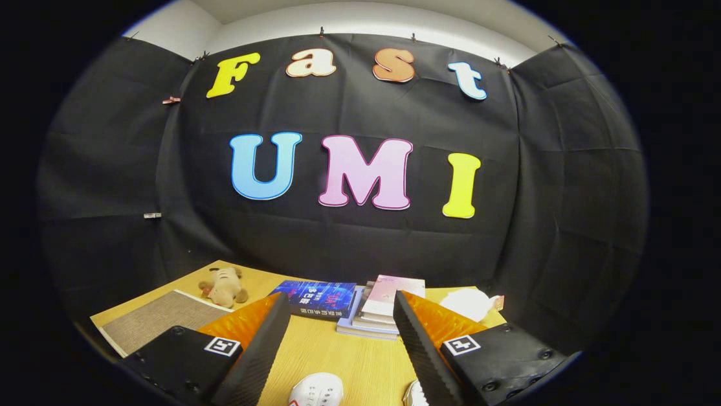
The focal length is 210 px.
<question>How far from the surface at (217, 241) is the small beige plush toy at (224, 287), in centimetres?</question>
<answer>52.3 cm</answer>
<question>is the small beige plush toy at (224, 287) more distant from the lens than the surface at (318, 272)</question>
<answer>nope</answer>
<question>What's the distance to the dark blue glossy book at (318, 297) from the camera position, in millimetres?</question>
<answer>548 mm</answer>
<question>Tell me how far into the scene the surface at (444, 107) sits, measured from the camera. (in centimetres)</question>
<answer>80.8 cm</answer>
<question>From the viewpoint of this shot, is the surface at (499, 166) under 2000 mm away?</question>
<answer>yep</answer>
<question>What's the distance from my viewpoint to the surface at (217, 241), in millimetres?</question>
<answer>916 mm</answer>
